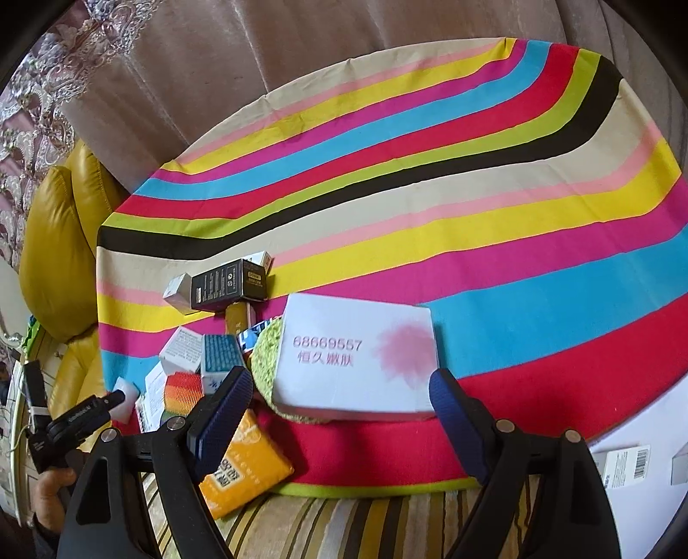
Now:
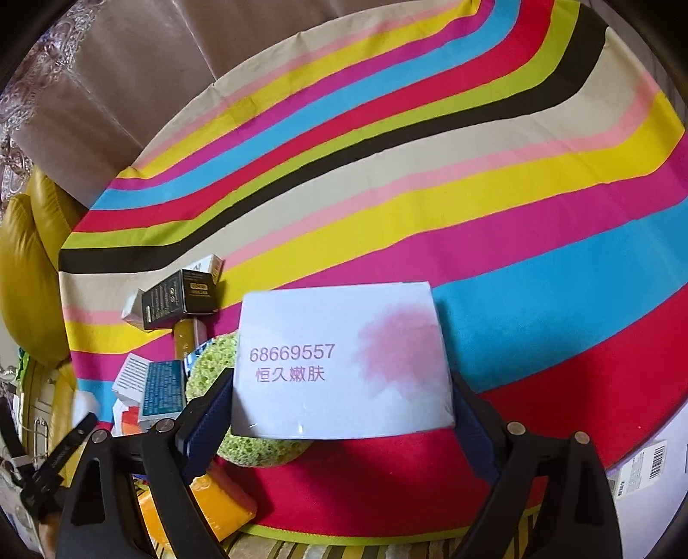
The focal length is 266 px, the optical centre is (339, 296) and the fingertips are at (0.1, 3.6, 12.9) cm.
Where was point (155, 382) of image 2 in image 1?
[215, 347]
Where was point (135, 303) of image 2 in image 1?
[182, 285]
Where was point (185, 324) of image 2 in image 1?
[238, 307]
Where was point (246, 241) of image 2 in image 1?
[294, 244]
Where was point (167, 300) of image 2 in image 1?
[223, 284]
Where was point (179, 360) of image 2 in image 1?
[233, 335]
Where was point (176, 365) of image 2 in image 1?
[230, 338]
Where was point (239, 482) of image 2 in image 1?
[279, 444]
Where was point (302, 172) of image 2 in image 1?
[347, 190]
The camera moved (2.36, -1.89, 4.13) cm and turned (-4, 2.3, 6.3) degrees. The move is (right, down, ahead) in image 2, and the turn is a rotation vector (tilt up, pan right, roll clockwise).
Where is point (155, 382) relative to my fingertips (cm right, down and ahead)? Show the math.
Same point in image 1: (215, 347)
Lens distortion: too large to triangulate
Depth by eye ≈ 13.5 cm
Right of the camera ≈ -11.9 cm
Down from the camera ≈ 5.5 cm
Offset = (right, down, depth) - fingertips = (-11.9, 5.5, 13.5) - (0.1, 3.6, 12.9) = (-12.0, 1.9, 0.6) cm
If I closed now, would that point be between the fingertips? no
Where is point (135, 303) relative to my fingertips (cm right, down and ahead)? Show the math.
Same point in image 1: (182, 285)
Lens distortion: too large to triangulate
Depth by eye ≈ 23.5 cm
Right of the camera ≈ -23.1 cm
Down from the camera ≈ 0.8 cm
Offset = (right, down, depth) - fingertips = (-23.1, 0.8, 23.5) - (0.1, 3.6, 12.9) = (-23.2, -2.8, 10.6) cm
If I closed now, would that point be between the fingertips? no
